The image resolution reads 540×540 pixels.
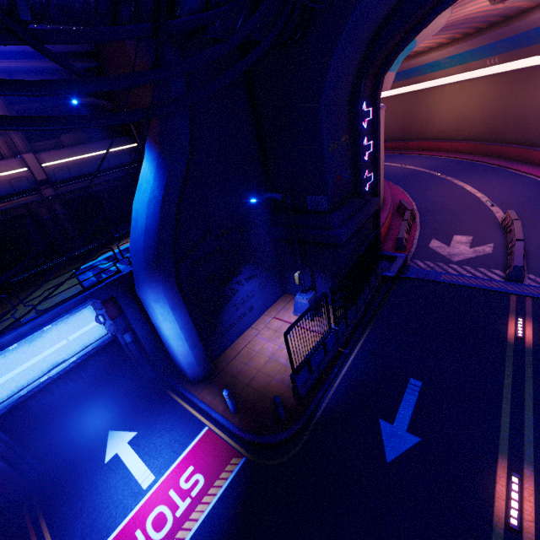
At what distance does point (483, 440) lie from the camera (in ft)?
23.7

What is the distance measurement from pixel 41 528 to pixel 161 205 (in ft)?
31.8

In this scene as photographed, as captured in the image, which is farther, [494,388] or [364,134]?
[364,134]

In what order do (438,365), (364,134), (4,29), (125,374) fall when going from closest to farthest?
(4,29) < (438,365) < (125,374) < (364,134)

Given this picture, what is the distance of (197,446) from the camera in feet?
28.3

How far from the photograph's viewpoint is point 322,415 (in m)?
8.67

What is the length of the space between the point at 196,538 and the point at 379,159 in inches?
617

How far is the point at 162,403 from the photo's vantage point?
10.3 m

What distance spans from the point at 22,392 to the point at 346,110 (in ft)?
47.1

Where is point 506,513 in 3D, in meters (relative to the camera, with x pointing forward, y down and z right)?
(5.96, 5.37, 5.23)

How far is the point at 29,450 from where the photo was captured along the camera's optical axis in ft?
29.3

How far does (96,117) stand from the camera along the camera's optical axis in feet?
13.6

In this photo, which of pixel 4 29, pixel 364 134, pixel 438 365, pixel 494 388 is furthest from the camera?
pixel 364 134

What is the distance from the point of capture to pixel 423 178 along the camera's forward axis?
28.0m

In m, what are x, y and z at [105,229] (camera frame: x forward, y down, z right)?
(14.66, -2.22, -8.96)

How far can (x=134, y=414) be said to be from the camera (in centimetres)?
1015

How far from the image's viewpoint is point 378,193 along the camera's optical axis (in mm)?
14141

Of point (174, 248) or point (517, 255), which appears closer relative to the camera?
point (174, 248)

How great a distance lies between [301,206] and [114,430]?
1123 centimetres

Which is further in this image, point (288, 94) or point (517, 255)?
point (517, 255)

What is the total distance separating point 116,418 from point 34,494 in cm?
275

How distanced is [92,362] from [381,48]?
15.4 meters

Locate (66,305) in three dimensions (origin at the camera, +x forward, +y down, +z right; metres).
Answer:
(8.33, 1.08, -6.29)
